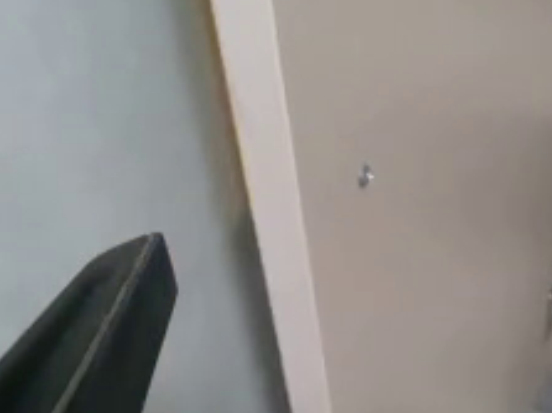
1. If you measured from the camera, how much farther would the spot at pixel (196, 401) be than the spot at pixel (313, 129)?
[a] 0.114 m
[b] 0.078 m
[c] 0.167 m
[b] 0.078 m
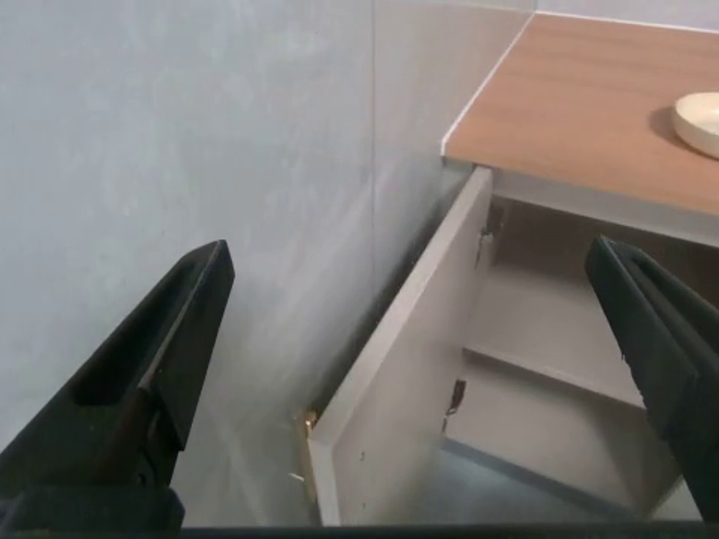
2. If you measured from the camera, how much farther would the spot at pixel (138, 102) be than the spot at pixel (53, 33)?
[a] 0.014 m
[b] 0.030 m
[b] 0.030 m
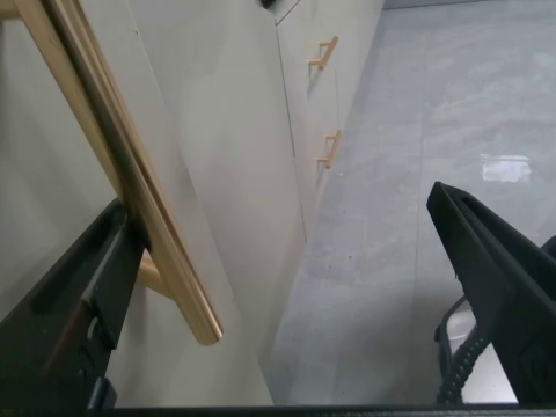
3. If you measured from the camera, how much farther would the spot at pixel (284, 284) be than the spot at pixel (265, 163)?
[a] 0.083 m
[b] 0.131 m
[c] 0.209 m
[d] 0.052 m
[b] 0.131 m
